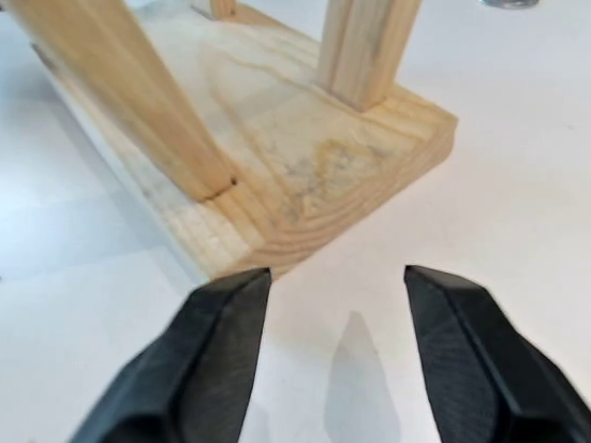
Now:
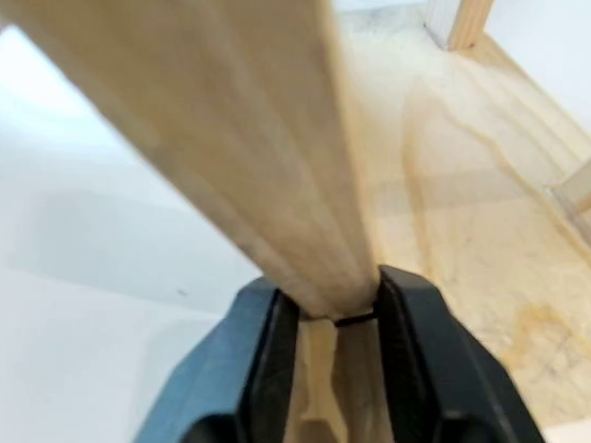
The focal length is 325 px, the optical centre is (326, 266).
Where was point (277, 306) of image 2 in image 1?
on the gripper
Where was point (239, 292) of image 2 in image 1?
on the gripper
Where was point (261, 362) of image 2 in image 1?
on the gripper
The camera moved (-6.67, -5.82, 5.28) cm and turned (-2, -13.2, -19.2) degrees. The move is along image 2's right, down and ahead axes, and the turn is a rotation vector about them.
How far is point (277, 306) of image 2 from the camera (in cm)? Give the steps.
Match in image 1: it moves with the camera, so can't triangulate
Depth ≈ 6.9 cm
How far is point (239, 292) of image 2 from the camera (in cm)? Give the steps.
Match in image 1: it moves with the camera, so can't triangulate
Depth ≈ 7.3 cm
